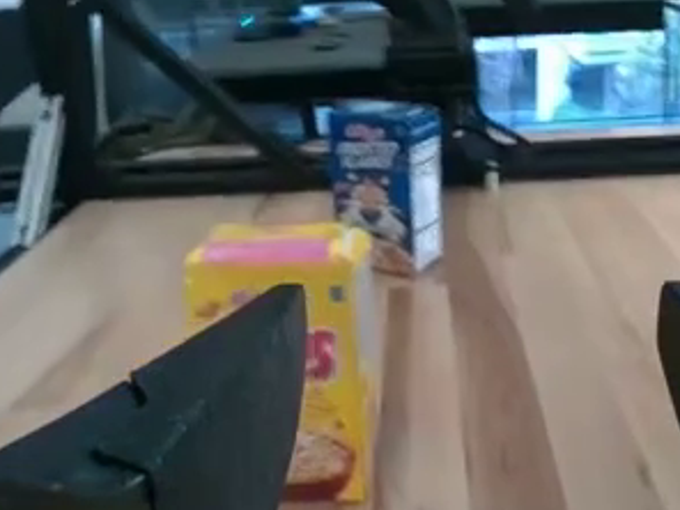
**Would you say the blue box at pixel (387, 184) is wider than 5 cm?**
Yes.

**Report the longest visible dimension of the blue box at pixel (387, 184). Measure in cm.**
Somewhere around 12.7 cm.

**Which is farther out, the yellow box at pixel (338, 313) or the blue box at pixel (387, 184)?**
That would be the blue box.

